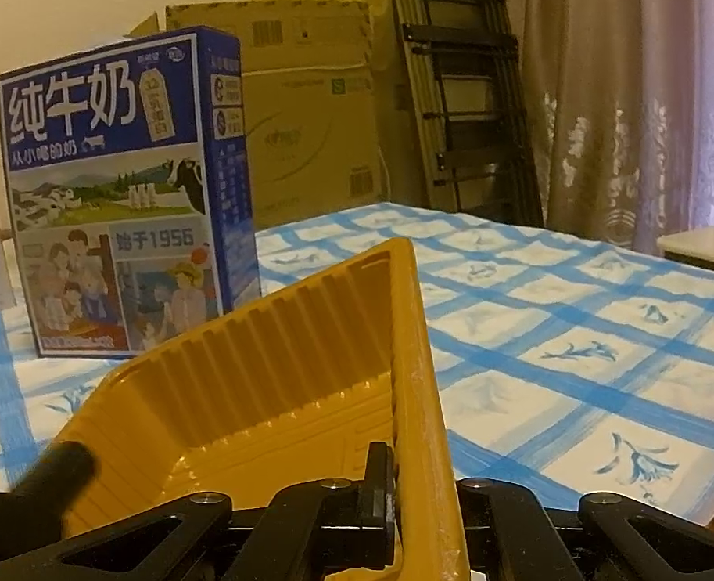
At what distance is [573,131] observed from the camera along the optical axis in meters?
1.670

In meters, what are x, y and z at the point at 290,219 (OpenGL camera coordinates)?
(-0.118, 0.125, -1.031)

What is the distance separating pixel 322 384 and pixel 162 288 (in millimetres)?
226

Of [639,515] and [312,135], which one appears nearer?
[639,515]

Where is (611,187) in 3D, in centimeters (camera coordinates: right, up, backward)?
(75.3, 31.4, -161.4)

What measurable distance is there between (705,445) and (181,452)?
32.6cm

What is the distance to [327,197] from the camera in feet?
3.505

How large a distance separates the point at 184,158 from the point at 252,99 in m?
0.520

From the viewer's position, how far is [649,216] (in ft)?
4.866

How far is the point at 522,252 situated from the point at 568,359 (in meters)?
0.336

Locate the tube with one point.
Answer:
(44, 479)

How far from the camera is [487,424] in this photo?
0.365 m

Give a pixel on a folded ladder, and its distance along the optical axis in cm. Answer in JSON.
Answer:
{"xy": [450, 33], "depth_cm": 160.9}

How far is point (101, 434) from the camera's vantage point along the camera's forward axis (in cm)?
29.7

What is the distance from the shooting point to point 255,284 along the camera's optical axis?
541 millimetres

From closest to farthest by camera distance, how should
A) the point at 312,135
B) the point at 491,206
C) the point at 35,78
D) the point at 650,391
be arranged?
the point at 650,391 → the point at 35,78 → the point at 312,135 → the point at 491,206

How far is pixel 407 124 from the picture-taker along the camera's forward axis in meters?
1.566

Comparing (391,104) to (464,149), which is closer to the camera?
(391,104)

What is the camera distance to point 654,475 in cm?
28.6
